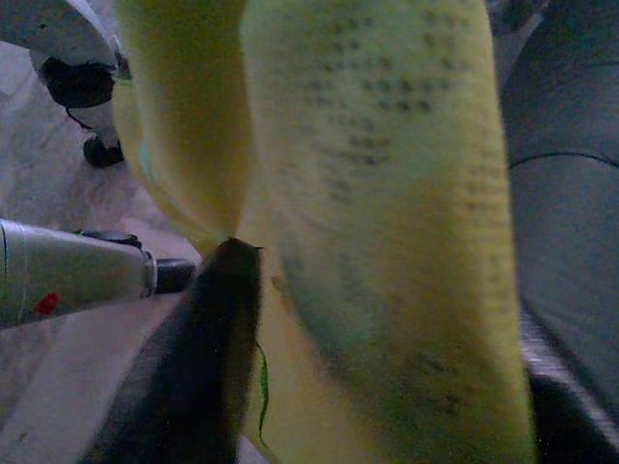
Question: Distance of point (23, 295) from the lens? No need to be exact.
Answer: 30 cm

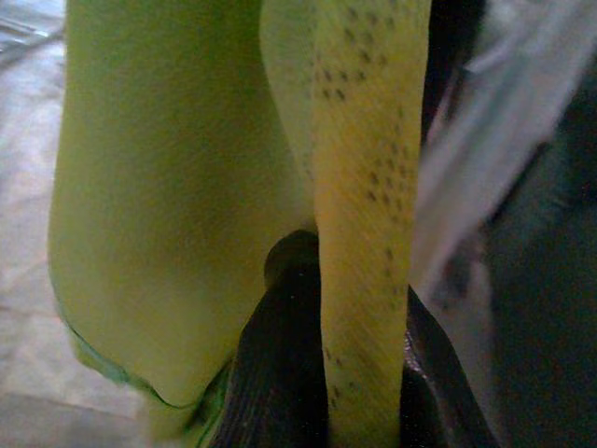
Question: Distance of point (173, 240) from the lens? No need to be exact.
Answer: 9 cm

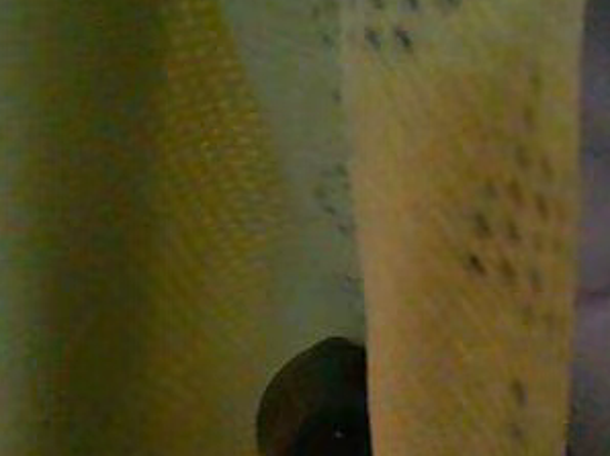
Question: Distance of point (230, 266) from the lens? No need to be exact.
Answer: 9 cm

